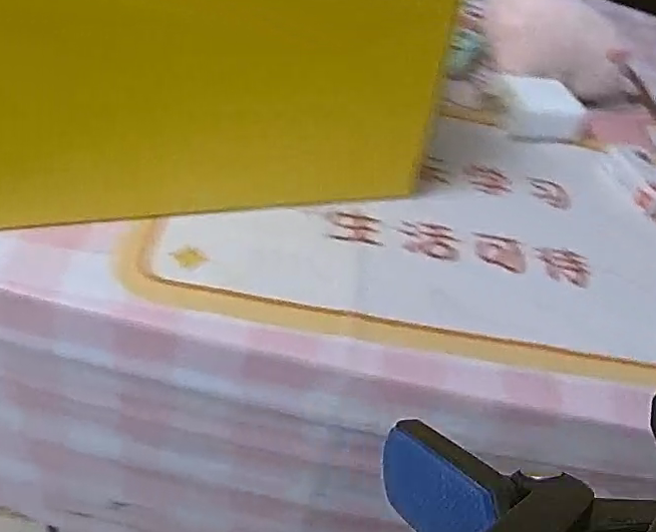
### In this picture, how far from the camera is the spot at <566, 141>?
roughly 0.471 m

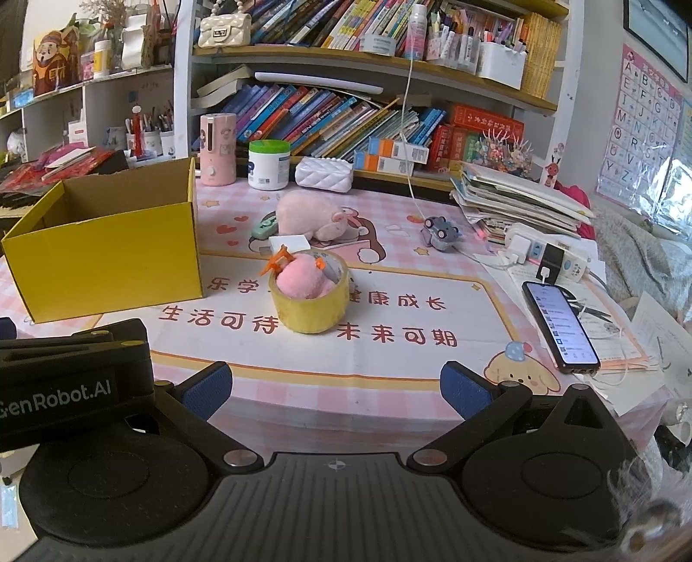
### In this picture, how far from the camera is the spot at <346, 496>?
roughly 0.046 m

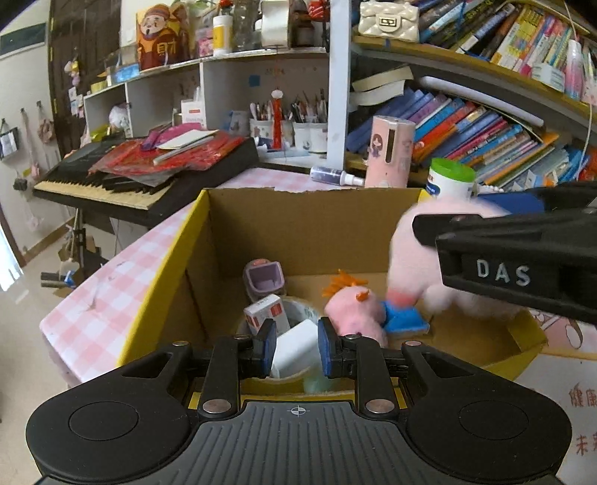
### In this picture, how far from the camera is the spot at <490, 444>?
roughly 0.039 m

